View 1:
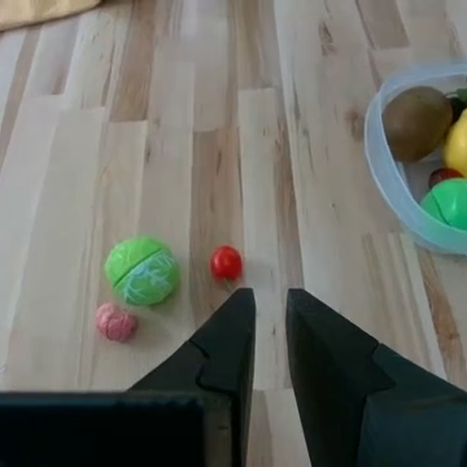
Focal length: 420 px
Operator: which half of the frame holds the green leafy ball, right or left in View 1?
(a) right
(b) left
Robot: b
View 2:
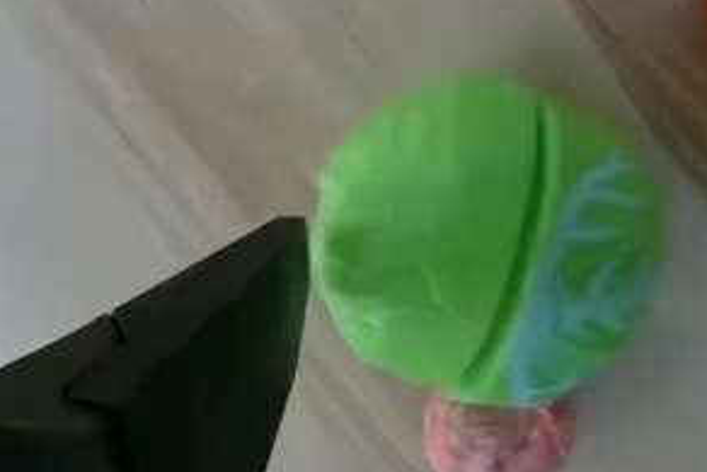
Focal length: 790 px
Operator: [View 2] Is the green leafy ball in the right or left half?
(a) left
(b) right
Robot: b
